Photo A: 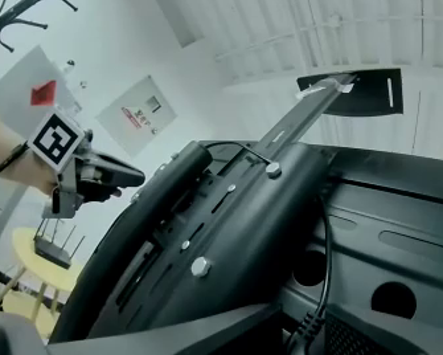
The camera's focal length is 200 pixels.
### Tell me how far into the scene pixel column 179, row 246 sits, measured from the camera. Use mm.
Depth: 247 millimetres.

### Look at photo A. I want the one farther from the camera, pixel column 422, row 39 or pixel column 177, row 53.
Pixel column 177, row 53 is the farther one.

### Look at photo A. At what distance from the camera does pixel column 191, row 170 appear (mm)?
Maybe 331 millimetres.

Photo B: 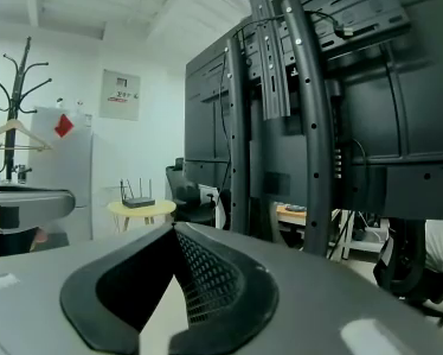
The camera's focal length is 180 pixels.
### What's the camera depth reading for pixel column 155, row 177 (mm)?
Maybe 2150 millimetres.

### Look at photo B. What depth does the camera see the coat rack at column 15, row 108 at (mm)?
Approximately 451 millimetres.

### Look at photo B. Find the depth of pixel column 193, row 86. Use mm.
The camera is 845 millimetres from pixel column 193, row 86.

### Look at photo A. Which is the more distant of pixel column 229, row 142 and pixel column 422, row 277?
Pixel column 229, row 142 is further.

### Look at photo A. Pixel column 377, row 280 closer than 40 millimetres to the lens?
No

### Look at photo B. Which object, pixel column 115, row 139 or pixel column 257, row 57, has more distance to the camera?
I think pixel column 115, row 139.

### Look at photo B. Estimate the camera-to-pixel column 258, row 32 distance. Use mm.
I'd say 419 millimetres.

